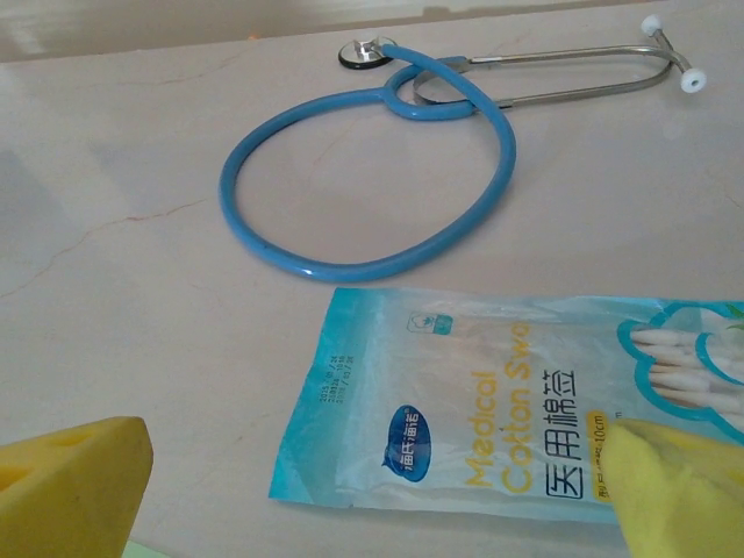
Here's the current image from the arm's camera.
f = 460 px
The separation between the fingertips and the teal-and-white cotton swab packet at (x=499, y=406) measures 7 cm.
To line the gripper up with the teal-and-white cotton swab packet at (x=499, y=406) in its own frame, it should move 4 cm to the right and 3 cm down.
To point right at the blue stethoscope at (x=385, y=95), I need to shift 1 cm to the right and 5 cm up.
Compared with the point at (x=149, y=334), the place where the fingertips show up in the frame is lower.
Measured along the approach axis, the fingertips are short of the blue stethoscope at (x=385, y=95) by 25 cm.
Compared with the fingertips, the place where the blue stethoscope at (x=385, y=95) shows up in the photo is higher.
